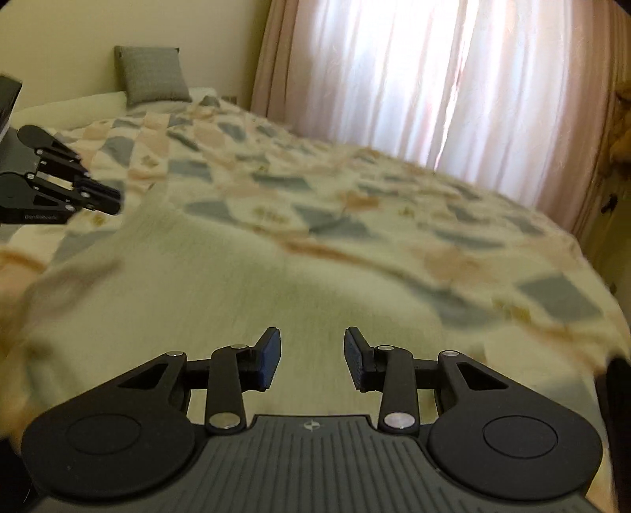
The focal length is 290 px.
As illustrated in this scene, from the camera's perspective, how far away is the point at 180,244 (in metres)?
0.333

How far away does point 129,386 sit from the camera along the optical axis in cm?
6.8

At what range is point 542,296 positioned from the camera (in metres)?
0.424

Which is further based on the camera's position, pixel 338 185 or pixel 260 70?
pixel 260 70

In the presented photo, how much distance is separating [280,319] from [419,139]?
5.838 ft

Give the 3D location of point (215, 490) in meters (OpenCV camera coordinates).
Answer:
(-0.017, 0.038, 0.037)

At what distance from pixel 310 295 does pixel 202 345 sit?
126 millimetres

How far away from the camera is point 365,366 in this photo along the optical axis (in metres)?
0.095

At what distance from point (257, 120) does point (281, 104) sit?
34.30 inches

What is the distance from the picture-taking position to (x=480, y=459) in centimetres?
4.2

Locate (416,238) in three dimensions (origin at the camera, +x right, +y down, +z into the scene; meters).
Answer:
(0.205, -0.060, 0.566)

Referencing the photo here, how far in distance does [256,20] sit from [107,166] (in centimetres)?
193.7

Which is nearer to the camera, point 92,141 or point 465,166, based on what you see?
point 92,141

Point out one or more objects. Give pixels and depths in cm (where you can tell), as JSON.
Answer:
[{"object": "grey square pillow", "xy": [152, 75], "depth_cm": 107.7}, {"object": "pink pleated curtain", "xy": [434, 79], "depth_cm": 143.3}, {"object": "cream fleece garment", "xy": [237, 284]}]

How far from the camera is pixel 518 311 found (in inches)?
15.92

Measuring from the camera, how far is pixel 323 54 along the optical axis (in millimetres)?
1657

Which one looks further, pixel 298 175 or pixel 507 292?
pixel 298 175

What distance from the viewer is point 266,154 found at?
925 mm
